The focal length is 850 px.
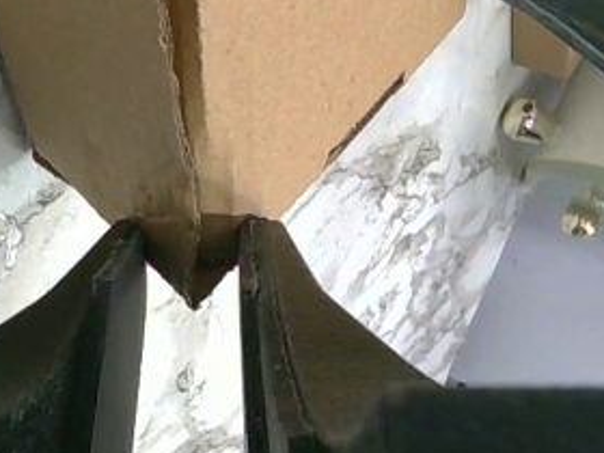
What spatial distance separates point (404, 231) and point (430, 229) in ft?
0.15

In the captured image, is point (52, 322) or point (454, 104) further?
point (454, 104)

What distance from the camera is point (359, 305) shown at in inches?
16.71

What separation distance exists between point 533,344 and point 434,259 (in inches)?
11.07

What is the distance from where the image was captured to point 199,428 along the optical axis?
12.40 inches

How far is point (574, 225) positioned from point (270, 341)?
0.50 metres

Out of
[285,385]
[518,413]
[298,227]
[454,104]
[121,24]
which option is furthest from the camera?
[454,104]

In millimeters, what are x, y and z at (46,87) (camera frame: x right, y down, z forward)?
(-43, -23, 138)

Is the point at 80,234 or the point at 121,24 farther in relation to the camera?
the point at 80,234

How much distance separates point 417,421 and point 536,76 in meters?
0.52

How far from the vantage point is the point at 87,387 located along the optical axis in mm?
84

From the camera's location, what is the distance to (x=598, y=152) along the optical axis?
485 mm

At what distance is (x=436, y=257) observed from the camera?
1.726 feet

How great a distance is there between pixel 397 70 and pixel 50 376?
0.372 feet

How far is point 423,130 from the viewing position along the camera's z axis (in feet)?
1.29

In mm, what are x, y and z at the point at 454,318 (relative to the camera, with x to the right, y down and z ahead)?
(114, 68, 663)

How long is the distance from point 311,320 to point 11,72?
81 mm

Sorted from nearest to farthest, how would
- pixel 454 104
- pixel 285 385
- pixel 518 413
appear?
pixel 518 413, pixel 285 385, pixel 454 104

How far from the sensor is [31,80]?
14.1 cm

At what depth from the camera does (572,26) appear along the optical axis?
20.1 cm

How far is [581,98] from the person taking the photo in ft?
1.67

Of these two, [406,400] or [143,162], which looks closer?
[406,400]

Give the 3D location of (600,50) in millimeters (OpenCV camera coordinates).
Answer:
(72, -43, 208)
